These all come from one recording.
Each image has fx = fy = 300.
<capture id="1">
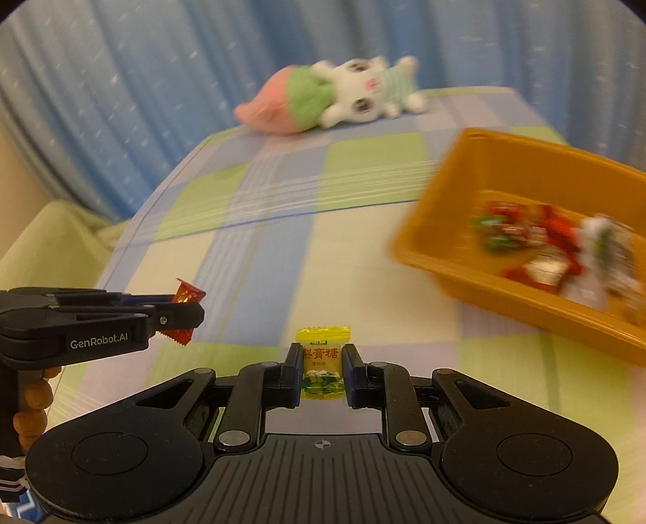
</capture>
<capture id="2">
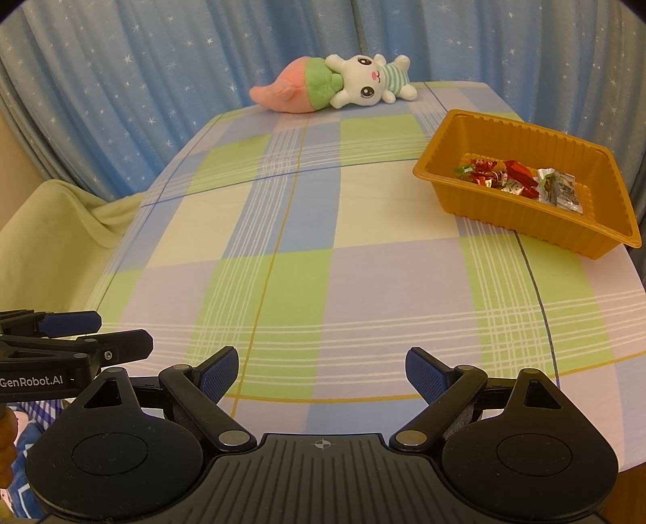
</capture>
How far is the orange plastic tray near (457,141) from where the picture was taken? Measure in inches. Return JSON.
{"result_in": 15.2}
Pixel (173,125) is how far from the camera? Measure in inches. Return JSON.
{"result_in": 35.2}
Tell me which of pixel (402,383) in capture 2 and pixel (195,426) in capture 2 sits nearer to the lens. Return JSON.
{"result": "pixel (195,426) in capture 2"}
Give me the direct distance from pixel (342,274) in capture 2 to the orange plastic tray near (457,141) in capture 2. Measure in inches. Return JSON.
{"result_in": 10.8}
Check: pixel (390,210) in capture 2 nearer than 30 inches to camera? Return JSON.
{"result": true}
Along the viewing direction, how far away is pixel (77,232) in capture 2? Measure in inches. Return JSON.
{"result_in": 40.5}
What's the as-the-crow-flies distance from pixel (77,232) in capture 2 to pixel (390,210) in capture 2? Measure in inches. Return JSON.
{"result_in": 53.3}
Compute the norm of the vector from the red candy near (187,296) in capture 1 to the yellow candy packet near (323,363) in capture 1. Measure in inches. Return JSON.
{"result_in": 5.0}
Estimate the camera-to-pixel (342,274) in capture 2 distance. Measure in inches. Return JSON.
{"result_in": 12.8}
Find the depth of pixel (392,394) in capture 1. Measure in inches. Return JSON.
{"result_in": 3.0}
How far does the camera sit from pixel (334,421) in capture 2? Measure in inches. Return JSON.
{"result_in": 9.1}
